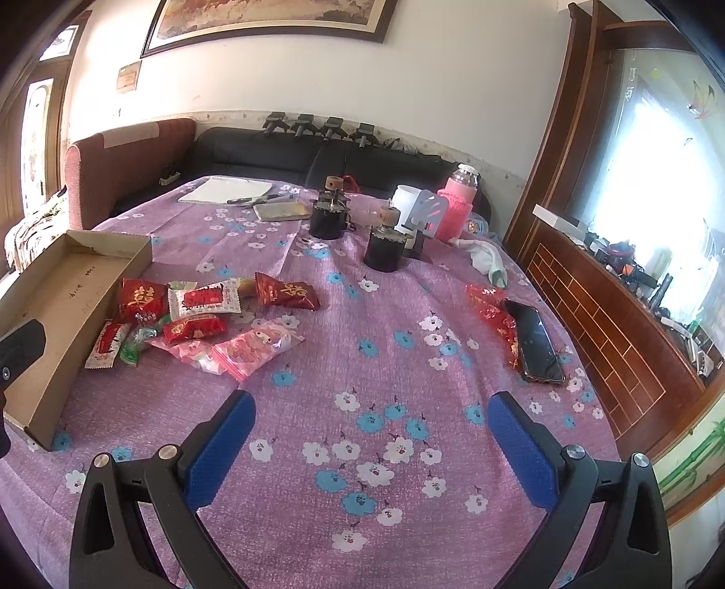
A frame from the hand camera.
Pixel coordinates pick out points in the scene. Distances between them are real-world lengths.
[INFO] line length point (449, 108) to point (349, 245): 61.2 inches.
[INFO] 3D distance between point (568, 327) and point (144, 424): 47.6 inches.
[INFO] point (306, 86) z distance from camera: 50.0 inches.
